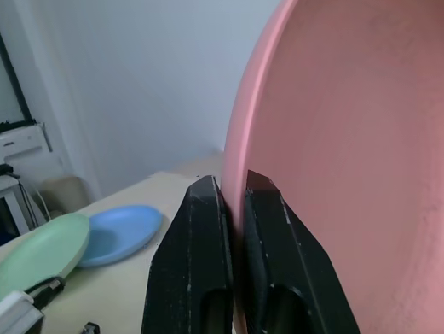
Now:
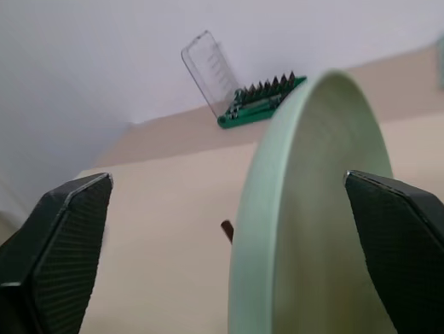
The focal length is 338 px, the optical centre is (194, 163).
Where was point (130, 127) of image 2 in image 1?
[215, 149]
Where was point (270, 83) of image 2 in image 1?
hidden
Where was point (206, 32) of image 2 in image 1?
hidden
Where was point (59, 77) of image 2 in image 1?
[172, 88]
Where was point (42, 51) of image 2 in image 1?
[167, 64]
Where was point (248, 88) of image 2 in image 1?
hidden
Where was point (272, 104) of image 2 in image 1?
hidden
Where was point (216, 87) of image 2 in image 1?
hidden
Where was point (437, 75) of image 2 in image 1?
out of view
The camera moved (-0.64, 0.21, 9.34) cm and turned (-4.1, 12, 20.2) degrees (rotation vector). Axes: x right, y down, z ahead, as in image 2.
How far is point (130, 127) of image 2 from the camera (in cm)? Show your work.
Match in image 1: (215, 149)
Lens distortion: small
Corrected for the turn = (215, 149) rotated by (4.1, -12, -20.2) degrees = (135, 131)
Disparity in x = 135 - 130 = 5 px, too small to triangulate
Estimated depth ≈ 90.3 cm
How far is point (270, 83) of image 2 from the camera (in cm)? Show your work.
Match in image 1: hidden, so can't triangulate
Estimated depth ≈ 65.8 cm
